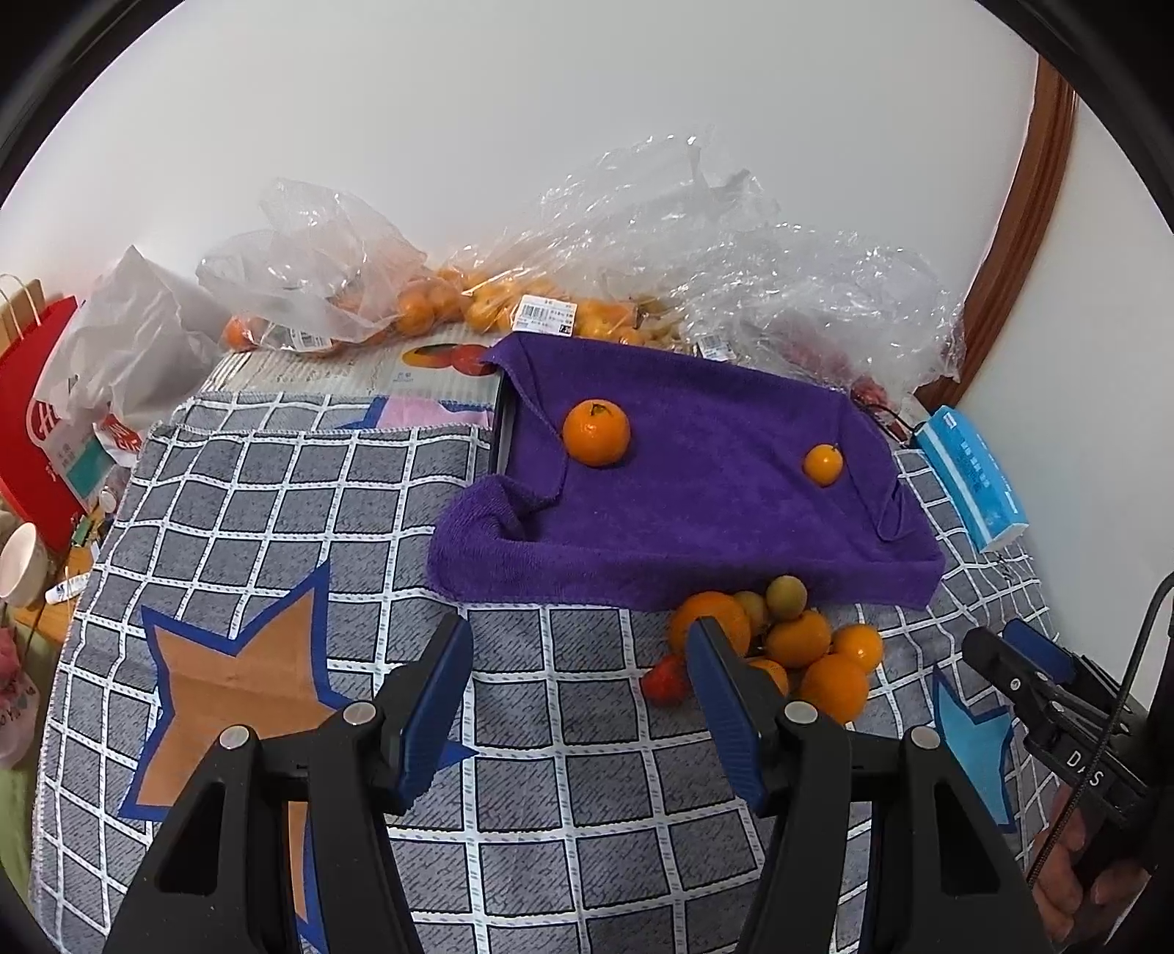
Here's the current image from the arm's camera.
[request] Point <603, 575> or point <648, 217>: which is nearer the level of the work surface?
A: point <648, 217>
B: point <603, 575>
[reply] B
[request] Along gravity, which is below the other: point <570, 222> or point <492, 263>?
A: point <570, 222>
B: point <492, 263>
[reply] B
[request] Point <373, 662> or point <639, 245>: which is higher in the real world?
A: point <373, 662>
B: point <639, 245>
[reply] B
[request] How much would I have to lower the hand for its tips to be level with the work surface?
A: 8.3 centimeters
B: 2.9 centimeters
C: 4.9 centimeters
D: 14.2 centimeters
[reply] A
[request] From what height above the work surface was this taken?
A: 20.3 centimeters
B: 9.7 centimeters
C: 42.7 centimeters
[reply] A
